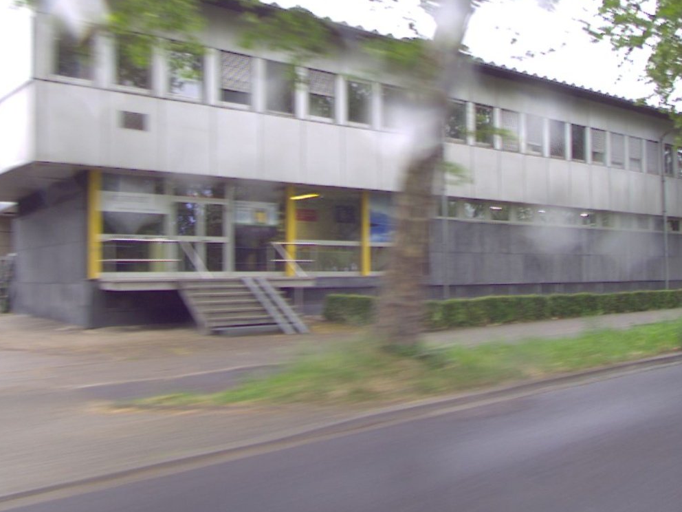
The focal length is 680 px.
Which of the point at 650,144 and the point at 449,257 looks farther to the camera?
the point at 650,144

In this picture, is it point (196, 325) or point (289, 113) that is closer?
point (196, 325)

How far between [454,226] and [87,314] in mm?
13382

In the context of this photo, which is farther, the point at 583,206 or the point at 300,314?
the point at 583,206

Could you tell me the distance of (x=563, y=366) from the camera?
30.6ft

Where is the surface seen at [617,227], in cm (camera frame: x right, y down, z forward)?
(1246, -125, 3134)

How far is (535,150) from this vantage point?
2718 cm

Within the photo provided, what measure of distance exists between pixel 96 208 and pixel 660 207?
86.6ft

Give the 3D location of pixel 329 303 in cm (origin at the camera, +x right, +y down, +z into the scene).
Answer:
(-34, 129, 1916)

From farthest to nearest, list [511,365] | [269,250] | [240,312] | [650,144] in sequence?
[650,144] → [269,250] → [240,312] → [511,365]

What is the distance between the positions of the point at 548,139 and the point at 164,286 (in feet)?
57.2

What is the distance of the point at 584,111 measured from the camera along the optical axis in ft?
96.0

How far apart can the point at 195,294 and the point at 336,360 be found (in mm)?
8826

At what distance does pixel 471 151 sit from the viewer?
2490cm

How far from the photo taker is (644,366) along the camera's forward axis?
32.7ft

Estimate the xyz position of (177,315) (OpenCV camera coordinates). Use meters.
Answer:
(-4.42, 1.55, 18.27)

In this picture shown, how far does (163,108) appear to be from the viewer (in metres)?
17.7

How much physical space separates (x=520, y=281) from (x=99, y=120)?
1726 cm

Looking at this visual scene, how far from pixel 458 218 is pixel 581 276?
7897 mm

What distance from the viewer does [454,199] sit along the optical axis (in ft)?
84.5

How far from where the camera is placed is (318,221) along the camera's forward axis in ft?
81.8

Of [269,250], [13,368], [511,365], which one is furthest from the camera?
[269,250]

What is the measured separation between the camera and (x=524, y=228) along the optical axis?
27.5 metres
